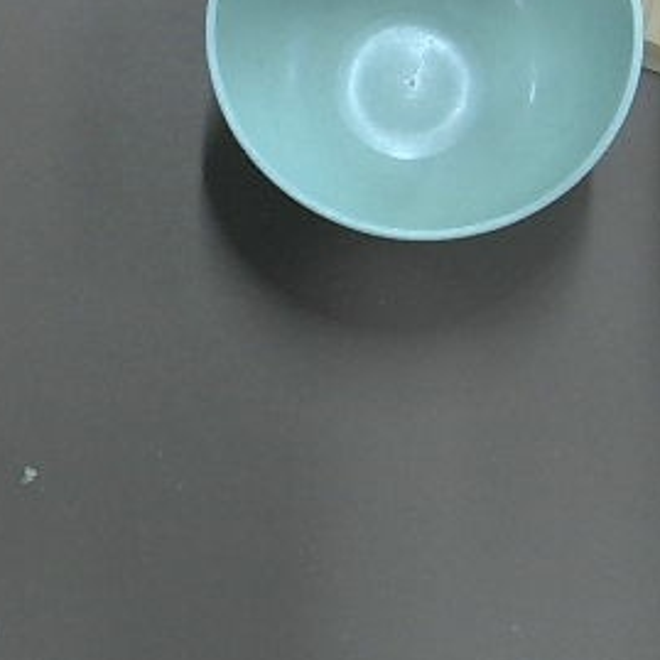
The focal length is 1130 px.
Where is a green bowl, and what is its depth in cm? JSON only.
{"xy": [430, 30], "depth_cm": 40.0}
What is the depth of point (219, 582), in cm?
38.0
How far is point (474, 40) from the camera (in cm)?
39.7
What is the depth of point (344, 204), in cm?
36.0
